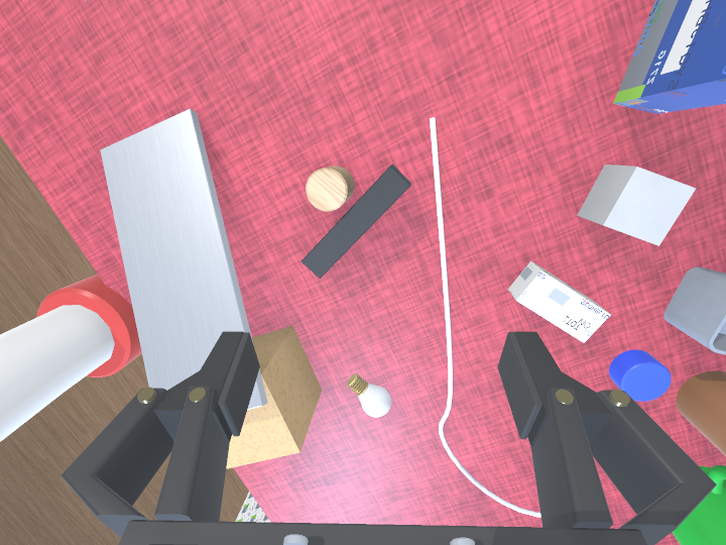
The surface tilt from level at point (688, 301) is 90°.
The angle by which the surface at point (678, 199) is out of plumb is 90°.
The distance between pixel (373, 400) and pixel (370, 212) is 16.2 cm.
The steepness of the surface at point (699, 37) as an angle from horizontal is 90°.
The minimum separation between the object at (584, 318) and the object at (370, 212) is 11.2 cm.
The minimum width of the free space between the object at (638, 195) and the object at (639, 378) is 9.9 cm.
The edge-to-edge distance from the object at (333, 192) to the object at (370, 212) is 0.6 cm.
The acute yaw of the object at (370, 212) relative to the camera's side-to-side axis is 47°.
